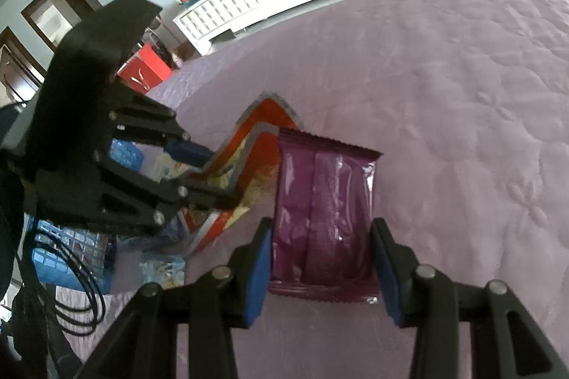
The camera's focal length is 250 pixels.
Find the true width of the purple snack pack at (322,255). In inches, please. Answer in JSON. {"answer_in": 1.7}
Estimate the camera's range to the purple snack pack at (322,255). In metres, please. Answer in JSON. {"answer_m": 0.101}
